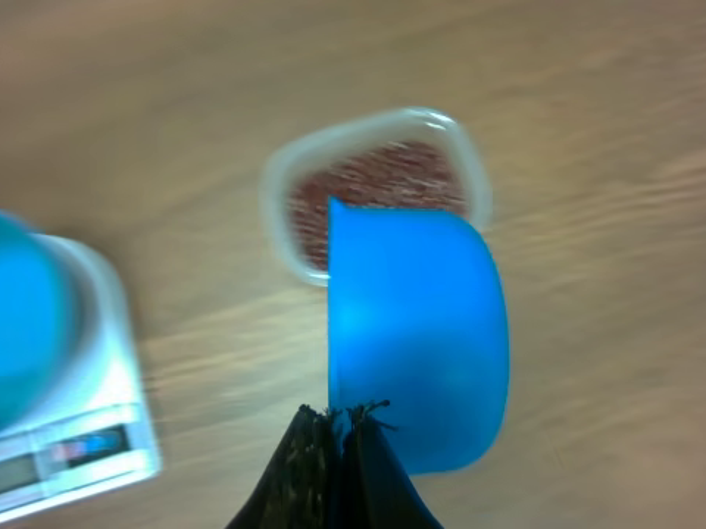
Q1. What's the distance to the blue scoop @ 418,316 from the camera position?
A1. Roughly 107 mm.

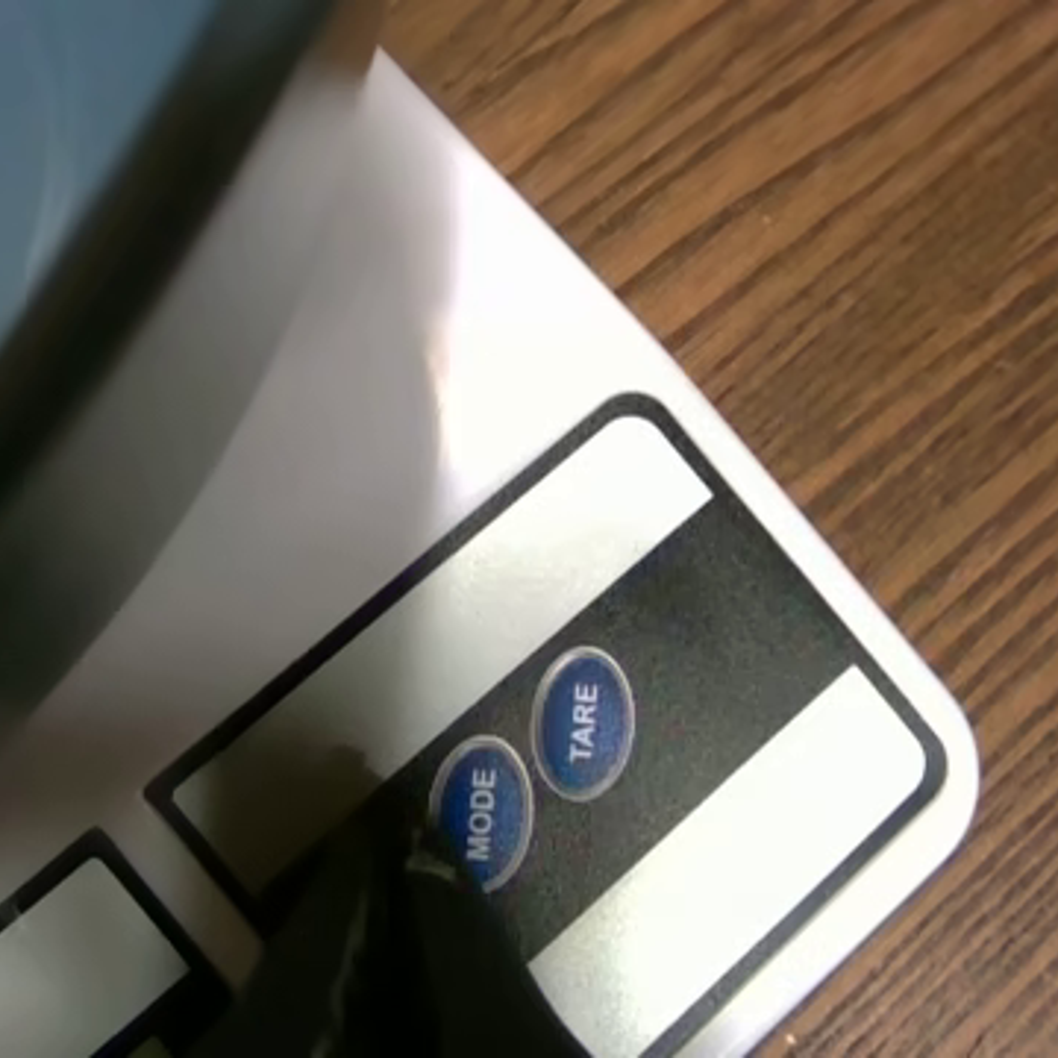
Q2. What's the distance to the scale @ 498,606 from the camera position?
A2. Roughly 101 mm.

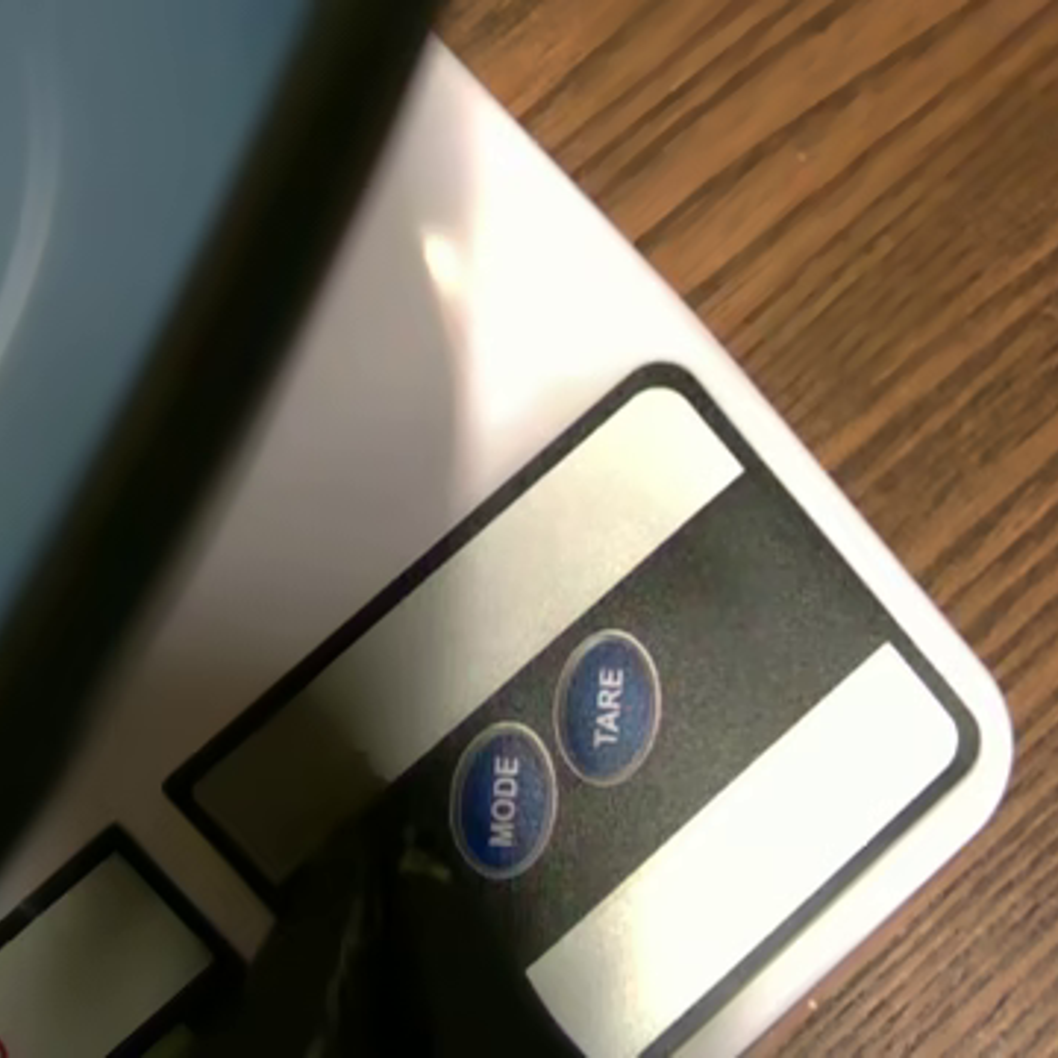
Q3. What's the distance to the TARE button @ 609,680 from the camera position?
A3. Roughly 98 mm.

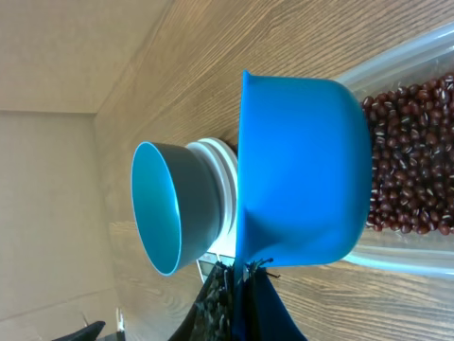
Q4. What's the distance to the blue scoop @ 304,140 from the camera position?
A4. Roughly 96 mm.

